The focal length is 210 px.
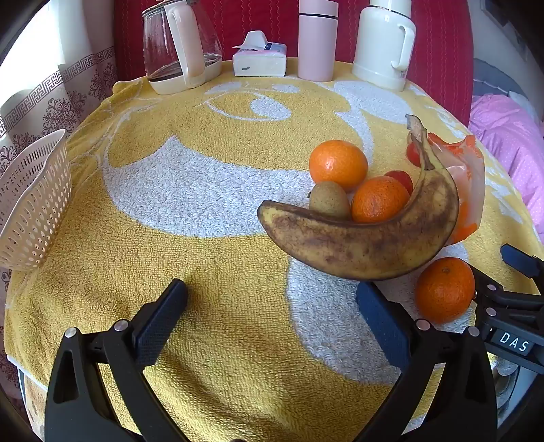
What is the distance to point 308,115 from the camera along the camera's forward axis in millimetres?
214

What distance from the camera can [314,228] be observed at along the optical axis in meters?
0.096

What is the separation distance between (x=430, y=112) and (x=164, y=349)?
1.581 feet

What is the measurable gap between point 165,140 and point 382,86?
0.402 m

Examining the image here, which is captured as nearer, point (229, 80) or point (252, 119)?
point (252, 119)

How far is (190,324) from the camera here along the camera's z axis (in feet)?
0.317

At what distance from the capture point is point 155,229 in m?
0.133

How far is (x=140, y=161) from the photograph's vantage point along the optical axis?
177 mm

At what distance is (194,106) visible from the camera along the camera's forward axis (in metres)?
0.226

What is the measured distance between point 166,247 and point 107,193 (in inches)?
3.99

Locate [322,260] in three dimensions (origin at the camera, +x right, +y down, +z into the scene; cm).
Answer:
(2.4, 1.7, 9.3)

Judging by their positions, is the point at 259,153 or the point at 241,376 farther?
the point at 259,153

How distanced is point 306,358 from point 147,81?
50.9cm

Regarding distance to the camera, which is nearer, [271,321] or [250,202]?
[271,321]

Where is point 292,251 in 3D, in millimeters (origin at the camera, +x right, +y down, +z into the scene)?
(11, 14, 100)

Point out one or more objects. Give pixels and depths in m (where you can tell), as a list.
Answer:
- yellow-and-white terry towel (211, 265): 0.118 m
- small red fruit (401, 179)

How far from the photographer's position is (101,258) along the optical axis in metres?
0.117

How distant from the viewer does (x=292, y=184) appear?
15.3cm
